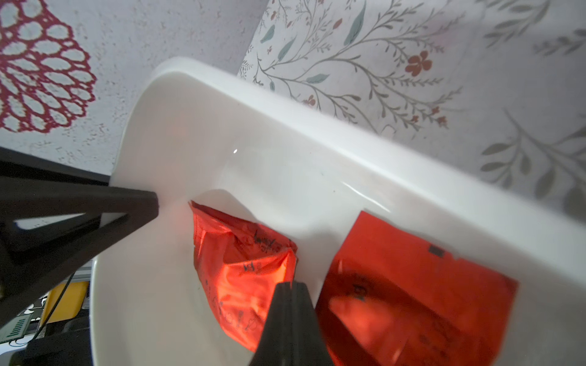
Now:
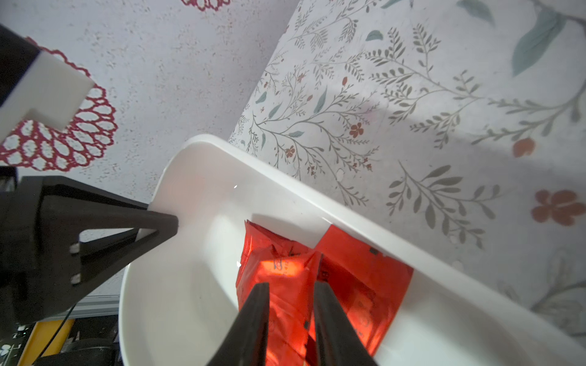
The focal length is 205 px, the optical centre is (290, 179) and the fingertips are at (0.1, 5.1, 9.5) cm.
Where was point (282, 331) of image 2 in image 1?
out of view
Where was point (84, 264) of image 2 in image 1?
[22, 264]
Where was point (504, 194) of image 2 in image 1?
out of view
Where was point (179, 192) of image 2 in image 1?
[153, 157]
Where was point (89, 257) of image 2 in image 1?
[31, 252]
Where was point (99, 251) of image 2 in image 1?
[47, 243]
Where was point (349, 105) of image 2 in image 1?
[405, 24]
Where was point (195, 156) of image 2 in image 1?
[167, 96]
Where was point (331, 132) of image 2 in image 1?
[374, 71]
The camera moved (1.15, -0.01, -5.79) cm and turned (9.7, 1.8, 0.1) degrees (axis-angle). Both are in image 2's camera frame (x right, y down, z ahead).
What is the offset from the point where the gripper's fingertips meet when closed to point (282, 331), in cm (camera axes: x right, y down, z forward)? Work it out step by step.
In image 1: out of view, so can't triangulate
Depth by eye ≈ 10.0 cm
Right of the camera ≈ -0.4 cm
Down from the camera ≈ 6.9 cm
From the fingertips = (right, down, depth) - fingertips = (-0.4, 6.9, 10.0) - (0.1, 5.1, 9.5) = (-0.5, 1.8, 0.5) cm
Between the fingers? no
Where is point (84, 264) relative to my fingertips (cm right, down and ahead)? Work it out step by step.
In image 1: (22, 264)
Lens distortion: small
With the camera's turn undone = (22, 264) rotated by (-9.7, -1.8, -0.1) degrees = (-23, 314)
Parallax in x = -23 - 84 = -107 px
Pixels from centre = -23 - 290 = -313 px
Depth = (focal length * move right - pixels from centre * move ahead) / parallax = (205 * 1.15 - (-313) * (-5.79)) / (-107) = (235.75 - 1812.27) / (-107) = -1576.52 / (-107) = 14.7 cm
Right of the camera ≈ -14.8 cm
Down from the camera ≈ 5.7 cm
From the fingertips = (right, down, depth) - fingertips = (-14.8, 5.7, 14.7) - (0.1, 5.1, 9.5) = (-14.9, 0.6, 5.2) cm
Between the fingers? no
